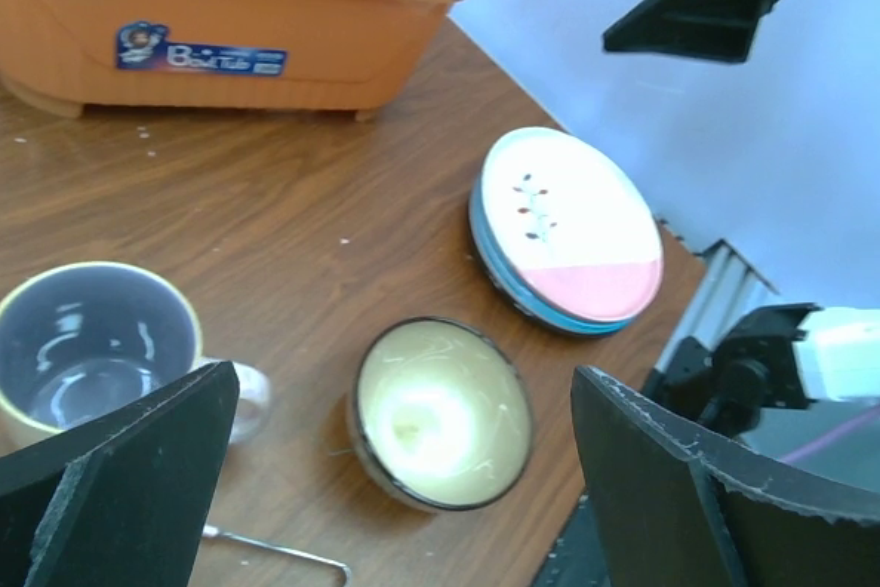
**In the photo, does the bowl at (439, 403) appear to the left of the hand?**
No

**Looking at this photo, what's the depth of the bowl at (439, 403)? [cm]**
Maybe 43.2cm.

